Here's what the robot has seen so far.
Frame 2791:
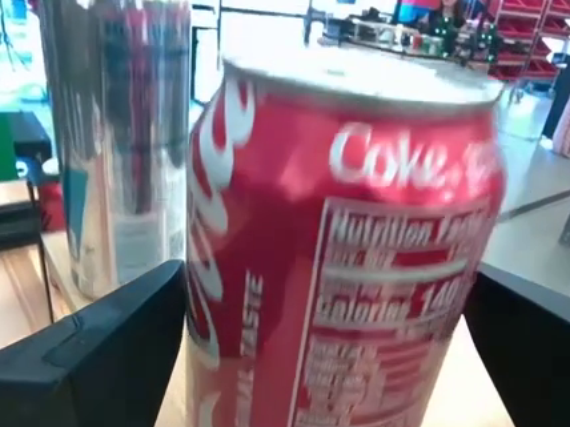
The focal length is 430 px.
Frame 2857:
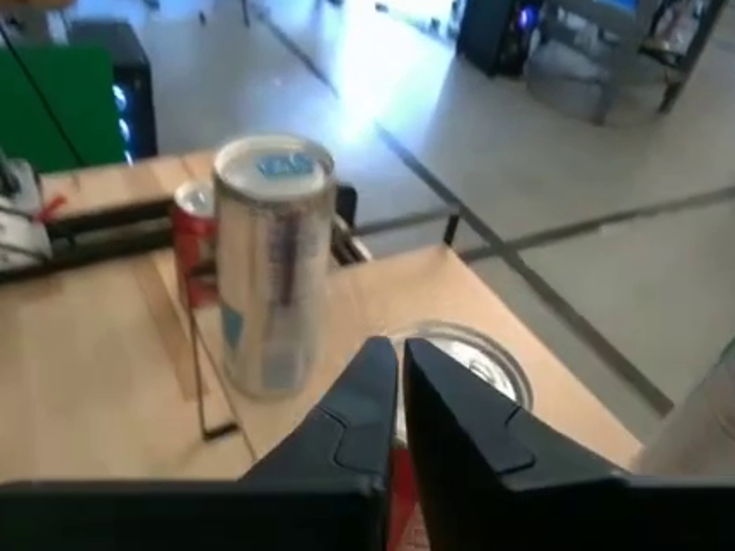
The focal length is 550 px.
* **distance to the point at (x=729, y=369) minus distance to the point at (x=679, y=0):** -292.7 cm.
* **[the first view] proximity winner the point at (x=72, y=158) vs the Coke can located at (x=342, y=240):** The Coke can located at (x=342, y=240).
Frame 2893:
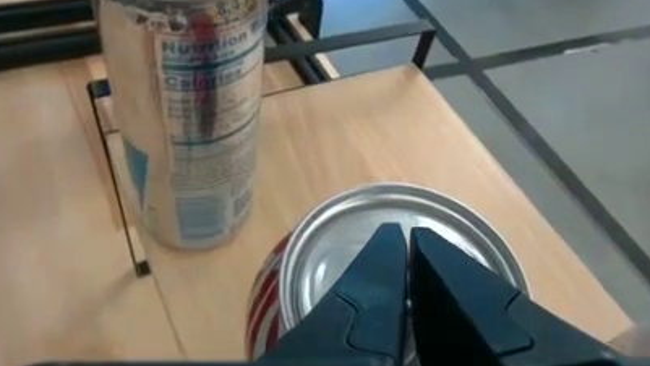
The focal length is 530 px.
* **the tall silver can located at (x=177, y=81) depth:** 16.5 cm.
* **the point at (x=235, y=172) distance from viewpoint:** 21.1 cm.
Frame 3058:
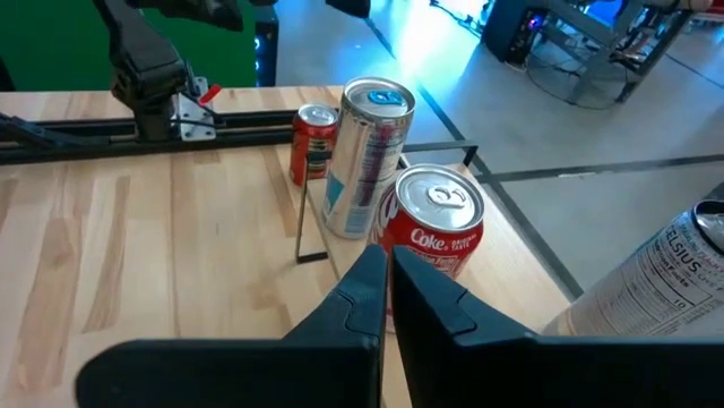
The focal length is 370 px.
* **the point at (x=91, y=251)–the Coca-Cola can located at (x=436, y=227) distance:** 44.7 cm.
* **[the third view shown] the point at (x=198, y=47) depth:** 15.7 cm.
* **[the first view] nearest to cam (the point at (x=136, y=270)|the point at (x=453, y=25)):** The point at (x=136, y=270).
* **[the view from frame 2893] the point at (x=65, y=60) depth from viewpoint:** 51.9 cm.
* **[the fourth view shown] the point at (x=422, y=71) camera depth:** 288.2 cm.
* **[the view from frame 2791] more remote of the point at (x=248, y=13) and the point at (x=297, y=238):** The point at (x=248, y=13).
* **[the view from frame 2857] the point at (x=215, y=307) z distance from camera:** 35.4 cm.
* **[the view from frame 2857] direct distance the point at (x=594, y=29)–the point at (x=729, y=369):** 361.4 cm.
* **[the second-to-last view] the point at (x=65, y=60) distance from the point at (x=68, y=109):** 6.8 cm.
